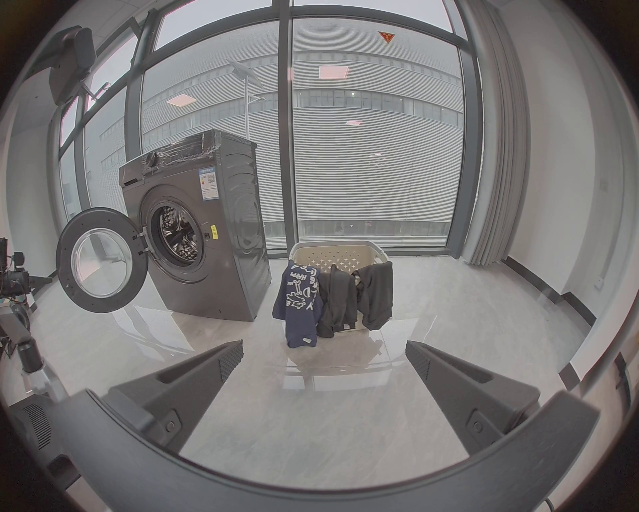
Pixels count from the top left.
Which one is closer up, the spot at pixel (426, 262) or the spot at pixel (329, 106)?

the spot at pixel (329, 106)

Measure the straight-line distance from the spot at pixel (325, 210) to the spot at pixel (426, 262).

37.2 inches

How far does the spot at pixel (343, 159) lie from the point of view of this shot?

46.3 inches

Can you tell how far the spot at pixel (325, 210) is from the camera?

53.1 inches

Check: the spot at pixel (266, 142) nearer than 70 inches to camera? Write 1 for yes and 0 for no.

1

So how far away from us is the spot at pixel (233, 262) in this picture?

25.2 inches

